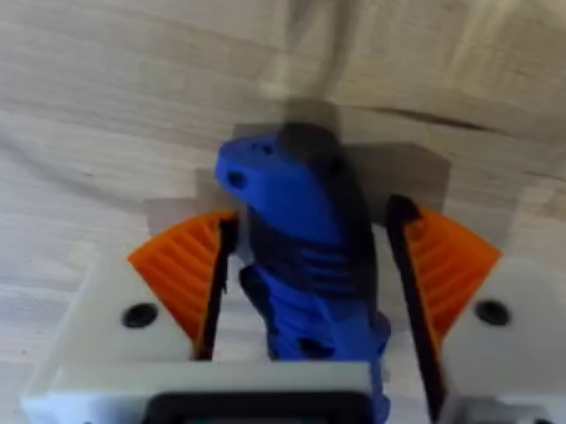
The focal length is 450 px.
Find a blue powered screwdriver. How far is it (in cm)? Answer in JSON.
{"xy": [283, 170], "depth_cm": 16.7}
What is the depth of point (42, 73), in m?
0.154
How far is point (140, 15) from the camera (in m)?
0.147
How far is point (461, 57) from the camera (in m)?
0.164
